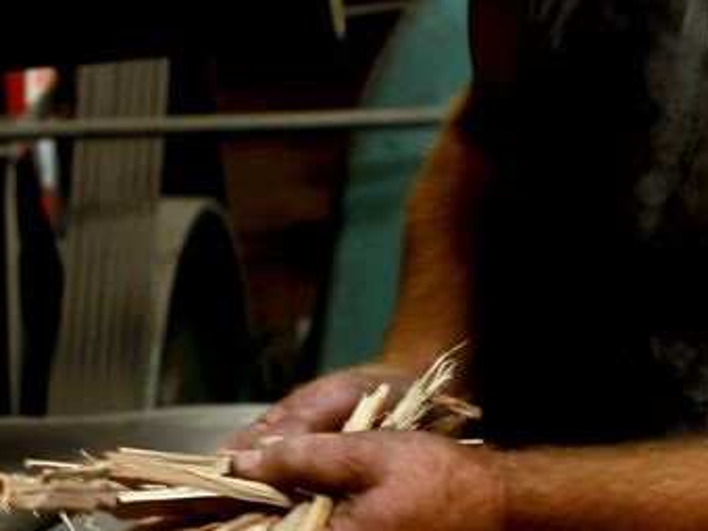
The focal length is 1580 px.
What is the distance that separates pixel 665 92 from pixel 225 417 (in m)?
1.88

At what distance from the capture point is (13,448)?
3.03 m

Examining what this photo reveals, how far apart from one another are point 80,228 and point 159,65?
61cm

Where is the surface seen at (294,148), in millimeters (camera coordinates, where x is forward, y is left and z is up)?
(6185, 235, 454)

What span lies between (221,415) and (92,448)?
42 cm

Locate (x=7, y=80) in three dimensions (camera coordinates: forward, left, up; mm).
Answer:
(8742, 1927, 1026)

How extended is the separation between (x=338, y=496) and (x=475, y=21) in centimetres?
79

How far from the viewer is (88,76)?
501 cm

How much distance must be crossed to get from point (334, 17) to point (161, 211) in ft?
7.41

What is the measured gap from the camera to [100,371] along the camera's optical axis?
4.71m

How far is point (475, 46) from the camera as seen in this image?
187cm

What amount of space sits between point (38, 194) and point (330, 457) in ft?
14.5

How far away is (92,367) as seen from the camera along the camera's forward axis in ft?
15.5

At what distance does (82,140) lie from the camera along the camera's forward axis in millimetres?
4574

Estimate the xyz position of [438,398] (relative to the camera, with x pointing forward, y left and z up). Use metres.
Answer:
(1.56, -0.08, -0.13)

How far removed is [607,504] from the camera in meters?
1.27

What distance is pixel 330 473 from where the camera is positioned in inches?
48.9

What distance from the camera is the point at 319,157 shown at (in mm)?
6175
